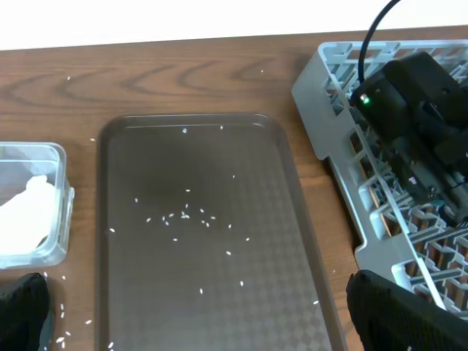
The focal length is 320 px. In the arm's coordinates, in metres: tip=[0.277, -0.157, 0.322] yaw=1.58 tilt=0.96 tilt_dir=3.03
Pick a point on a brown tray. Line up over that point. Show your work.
Brown tray: at (276, 195)
Going straight down, the gripper lands at: (154, 330)
Gap right in the image ≈ 0.171 m
Gap up in the image ≈ 0.187 m
Image right, in the arm's axes = (cos(yaw), sin(yaw)) = (cos(1.58), sin(1.58)) = (-0.009, 1.000)
Image up, in the arm's axes = (-sin(yaw), cos(yaw)) = (-1.000, -0.009)
Move = gap right × image right + gap up × image up = 0.171 × (-0.009, 1.000) + 0.187 × (-1.000, -0.009) = (-0.189, 0.169) m
Goal = tip + move = (0.277, -0.157) + (-0.189, 0.169) = (0.088, 0.012) m
Distance to move = √((-0.189)² + 0.169²) = 0.254 m
Lined up already (within 0.02 m)? 0.254 ≥ 0.02, so no
